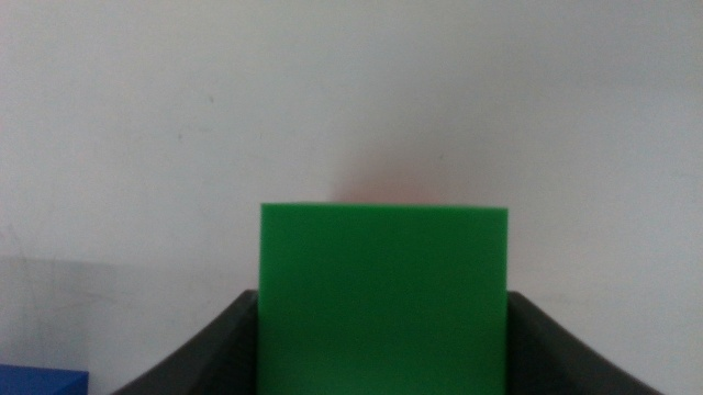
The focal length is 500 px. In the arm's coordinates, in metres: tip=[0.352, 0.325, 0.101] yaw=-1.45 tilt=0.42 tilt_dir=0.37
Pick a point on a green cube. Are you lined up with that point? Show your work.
Green cube: at (383, 296)
Where the gripper would land: (379, 328)
Error right in the picture ≈ 0.002 m
Error up in the picture ≈ 0.009 m
Picture right, in the arm's axes = (cos(yaw), sin(yaw)) = (cos(-1.45), sin(-1.45)) = (0.121, -0.993)
Picture up, in the arm's axes = (-sin(yaw), cos(yaw)) = (0.993, 0.121)
Move = error right * picture right + error up * picture up = 0.002 * (0.121, -0.993) + 0.009 * (0.993, 0.121) = (0.009, -0.001) m
New position = tip + move = (0.352, 0.325) + (0.009, -0.001) = (0.361, 0.324) m
Distance to move = sqrt(0.009^2 + (-0.001)^2) = 0.009 m
Lined up (within 0.02 m)? 0.009 < 0.02, so yes
